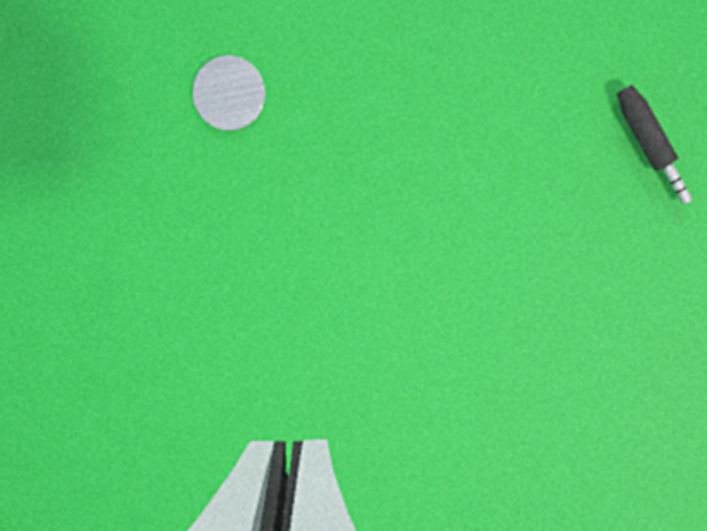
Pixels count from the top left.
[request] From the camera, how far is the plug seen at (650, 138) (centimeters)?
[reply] It's about 23.5cm away.
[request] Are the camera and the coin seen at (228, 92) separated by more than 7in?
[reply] yes
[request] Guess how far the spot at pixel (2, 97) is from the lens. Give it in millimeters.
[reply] Around 261mm.
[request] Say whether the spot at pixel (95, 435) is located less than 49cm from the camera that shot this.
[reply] yes
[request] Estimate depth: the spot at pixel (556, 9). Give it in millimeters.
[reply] 243mm from the camera.
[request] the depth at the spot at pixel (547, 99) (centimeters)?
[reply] I'd say 24.5cm.
